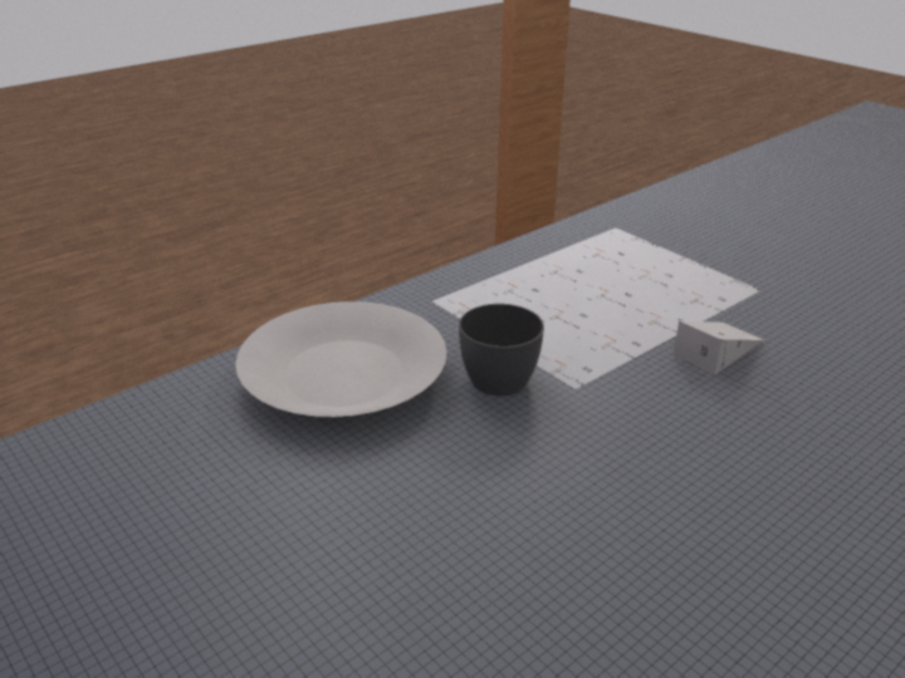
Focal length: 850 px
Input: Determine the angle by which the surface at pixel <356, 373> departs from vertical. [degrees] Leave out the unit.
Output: 90
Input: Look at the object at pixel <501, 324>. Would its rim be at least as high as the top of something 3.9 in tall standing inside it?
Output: No
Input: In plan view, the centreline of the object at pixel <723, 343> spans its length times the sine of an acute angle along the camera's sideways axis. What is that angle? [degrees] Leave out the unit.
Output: 46
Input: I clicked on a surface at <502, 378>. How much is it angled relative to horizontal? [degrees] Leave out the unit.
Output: 77
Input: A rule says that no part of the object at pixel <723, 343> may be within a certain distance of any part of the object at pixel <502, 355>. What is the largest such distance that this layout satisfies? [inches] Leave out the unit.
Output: 5.5
